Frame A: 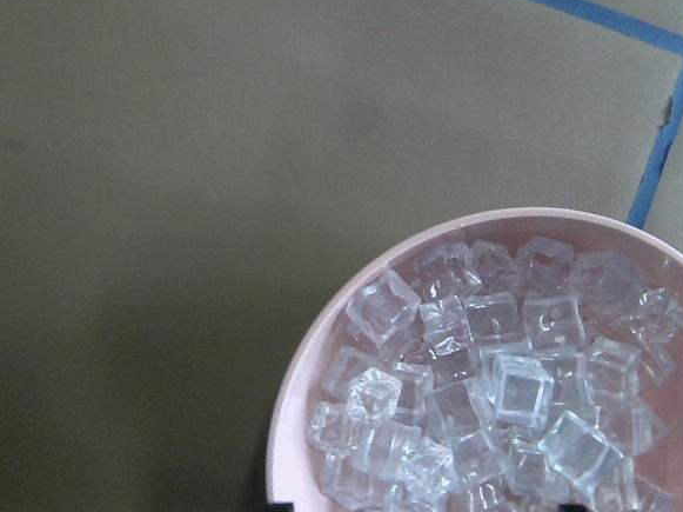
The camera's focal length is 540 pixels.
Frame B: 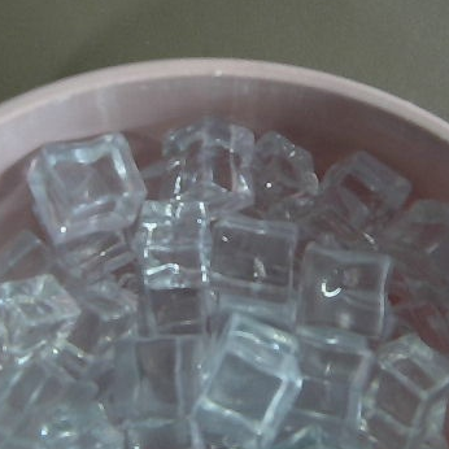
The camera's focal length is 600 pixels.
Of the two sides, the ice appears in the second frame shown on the left.
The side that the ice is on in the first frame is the right.
